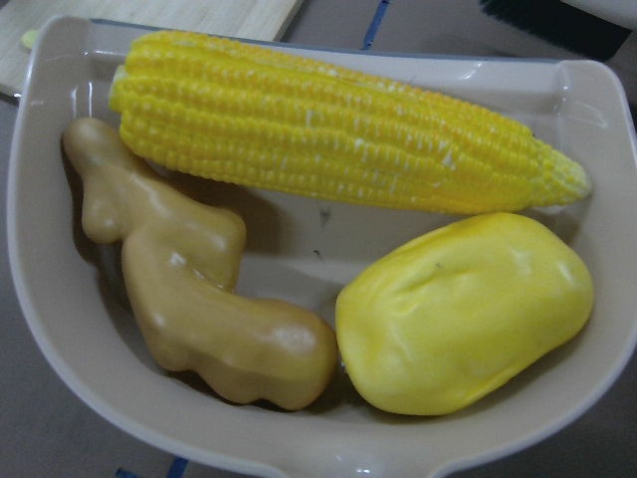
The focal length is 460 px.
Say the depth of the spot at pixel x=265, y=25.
46.1 cm
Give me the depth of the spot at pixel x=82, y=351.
14.5 cm
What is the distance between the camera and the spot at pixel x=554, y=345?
15.7 cm
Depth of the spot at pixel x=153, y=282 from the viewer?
14.9 cm
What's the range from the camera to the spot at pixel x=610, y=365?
14.9 cm
